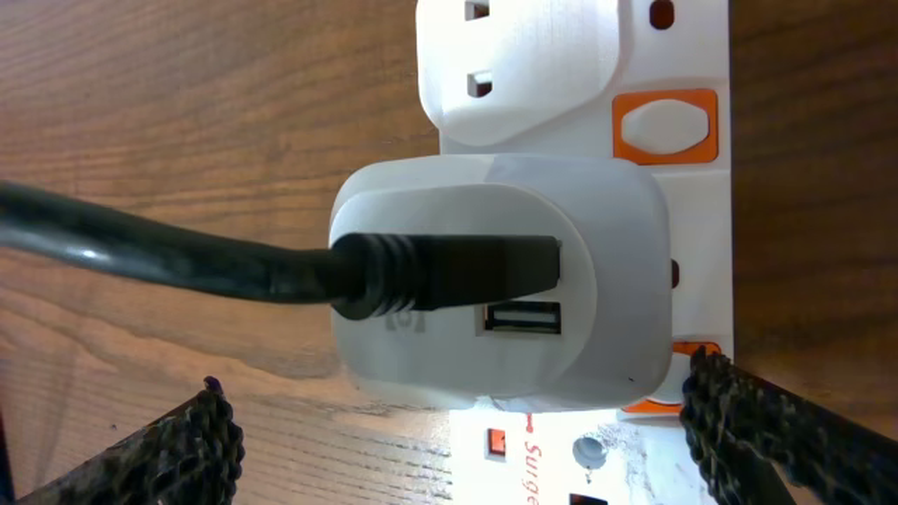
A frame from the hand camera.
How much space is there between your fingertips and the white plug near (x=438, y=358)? Looks like 0.7 inches.
